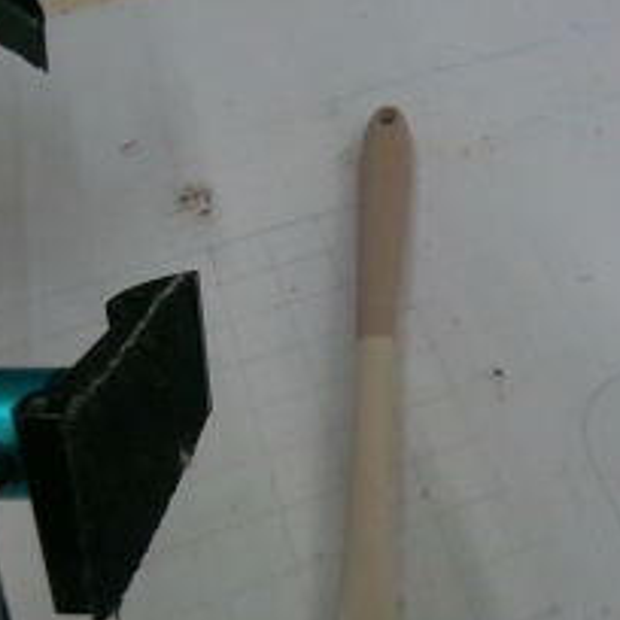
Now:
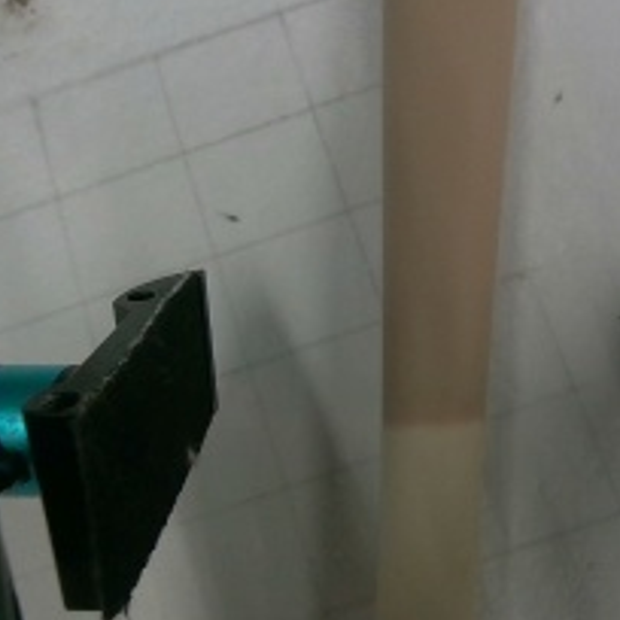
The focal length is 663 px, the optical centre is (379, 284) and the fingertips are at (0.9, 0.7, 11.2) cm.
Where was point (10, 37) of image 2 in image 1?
[200, 226]
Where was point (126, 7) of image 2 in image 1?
[251, 215]
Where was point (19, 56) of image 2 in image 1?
[204, 232]
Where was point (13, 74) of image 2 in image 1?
[201, 239]
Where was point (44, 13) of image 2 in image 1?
[215, 217]
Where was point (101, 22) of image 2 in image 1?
[240, 220]
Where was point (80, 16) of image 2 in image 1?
[231, 218]
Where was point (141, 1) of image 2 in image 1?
[257, 212]
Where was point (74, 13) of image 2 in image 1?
[228, 217]
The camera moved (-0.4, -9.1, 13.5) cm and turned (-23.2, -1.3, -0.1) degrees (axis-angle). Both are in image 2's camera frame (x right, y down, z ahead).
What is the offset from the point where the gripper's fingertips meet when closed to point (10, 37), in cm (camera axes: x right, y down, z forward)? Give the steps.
Same point in image 1: (200, 226)
Lens distortion: small
With the camera's turn undone = (200, 226) rotated by (23.2, 1.3, 0.1) degrees = (195, -70)
Parallax in x = 195 − 10 = 185 px
Pixels from centre = 195 − 379 = -184 px
Depth = (focal length × move right − pixels from centre × move ahead) ÷ parallax = (663 × (-0.4) − (-184) × 13.5) ÷ 185 = (-265.2 − (-2484)) ÷ 185 = 2218.8 ÷ 185 = 12.0 cm
Right of the camera = (x − centre x) × depth ÷ focal length = (10 − 379) × 12.0 ÷ 663 = -6.7 cm
Down from the camera = (y − centre y) × depth ÷ focal length = (37 − 284) × 12.0 ÷ 663 = -4.5 cm
From the fingertips = (right, down, depth) − fingertips = (-6.7, -4.5, 12.0) − (0.9, 0.7, 11.2) = (-7.6, -5.2, 0.8) cm
Is that point where the fingertips would close? no
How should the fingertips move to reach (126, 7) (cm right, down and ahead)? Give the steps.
Same point in image 1: (251, 215)
Lens distortion: small
With the camera's turn undone = (251, 215) rotated by (23.2, 1.3, 0.1) degrees = (251, -85)
Parallax in x = 251 − 126 = 125 px
Pixels from centre = 251 − 379 = -128 px
Depth = (focal length × move right − pixels from centre × move ahead) ÷ parallax = (663 × (-0.4) − (-128) × 13.5) ÷ 125 = (-265.2 − (-1728)) ÷ 125 = 1462.8 ÷ 125 = 11.7 cm
Right of the camera = (x − centre x) × depth ÷ focal length = (126 − 379) × 11.7 ÷ 663 = -4.5 cm
Down from the camera = (y − centre y) × depth ÷ focal length = (7 − 284) × 11.7 ÷ 663 = -4.9 cm
From the fingertips = (right, down, depth) − fingertips = (-4.5, -4.9, 11.7) − (0.9, 0.7, 11.2) = (-5.4, -5.6, 0.5) cm
Is that point where the fingertips would close? no
